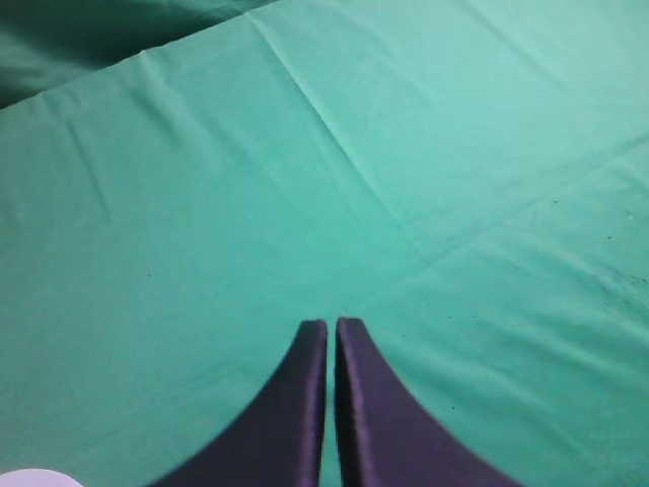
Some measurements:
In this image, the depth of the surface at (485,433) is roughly 36.7 centimetres.
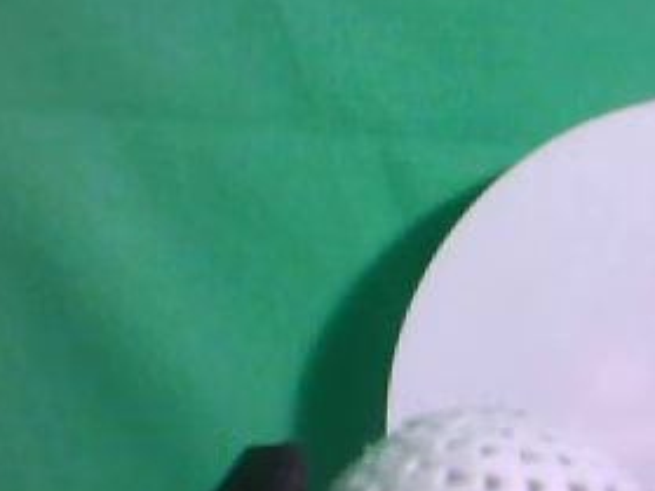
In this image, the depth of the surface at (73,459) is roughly 24.4 centimetres.
